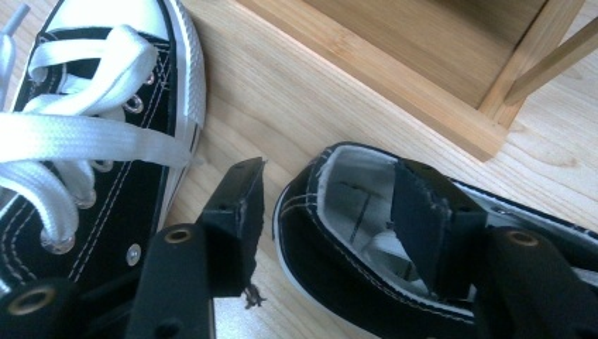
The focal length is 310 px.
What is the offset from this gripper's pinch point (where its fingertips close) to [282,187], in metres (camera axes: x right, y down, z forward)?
(-0.018, 0.003, 0.058)

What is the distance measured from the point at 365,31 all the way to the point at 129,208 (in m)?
0.170

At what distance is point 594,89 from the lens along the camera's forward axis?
0.639 ft

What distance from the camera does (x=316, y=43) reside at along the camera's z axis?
0.191 m

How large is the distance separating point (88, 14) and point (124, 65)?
0.252 ft

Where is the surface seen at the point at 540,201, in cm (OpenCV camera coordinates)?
(13.7, 1.8, 17.2)

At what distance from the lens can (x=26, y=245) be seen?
0.080 m

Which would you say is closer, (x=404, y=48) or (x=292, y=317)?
(x=292, y=317)

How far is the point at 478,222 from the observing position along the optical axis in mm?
70

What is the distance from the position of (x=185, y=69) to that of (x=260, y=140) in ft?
0.177

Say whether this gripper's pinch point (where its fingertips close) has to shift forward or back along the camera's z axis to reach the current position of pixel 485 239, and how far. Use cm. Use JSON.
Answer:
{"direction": "back", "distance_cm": 4.3}

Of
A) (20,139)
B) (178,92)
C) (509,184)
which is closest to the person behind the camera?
(20,139)

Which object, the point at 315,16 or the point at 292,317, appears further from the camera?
the point at 315,16

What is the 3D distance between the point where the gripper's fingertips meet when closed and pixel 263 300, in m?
0.077

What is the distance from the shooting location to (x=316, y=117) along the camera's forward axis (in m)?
0.184

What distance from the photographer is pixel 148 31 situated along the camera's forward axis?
0.150 m

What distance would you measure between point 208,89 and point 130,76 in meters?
0.084

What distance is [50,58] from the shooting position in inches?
5.06

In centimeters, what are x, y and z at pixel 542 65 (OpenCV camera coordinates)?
(12.6, -5.3, 15.7)

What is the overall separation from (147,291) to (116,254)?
7.0 cm

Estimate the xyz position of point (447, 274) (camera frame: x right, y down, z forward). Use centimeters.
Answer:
(3.6, 2.6, 7.4)

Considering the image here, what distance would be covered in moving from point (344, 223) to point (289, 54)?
114 millimetres

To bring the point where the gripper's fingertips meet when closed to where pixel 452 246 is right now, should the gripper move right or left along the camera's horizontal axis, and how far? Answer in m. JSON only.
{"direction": "right", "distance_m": 0.027}

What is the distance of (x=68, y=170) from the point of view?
0.095m

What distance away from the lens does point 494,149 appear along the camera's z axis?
170 mm

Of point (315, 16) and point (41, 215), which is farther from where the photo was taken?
point (315, 16)

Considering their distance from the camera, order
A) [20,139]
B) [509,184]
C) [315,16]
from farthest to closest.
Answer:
1. [315,16]
2. [509,184]
3. [20,139]
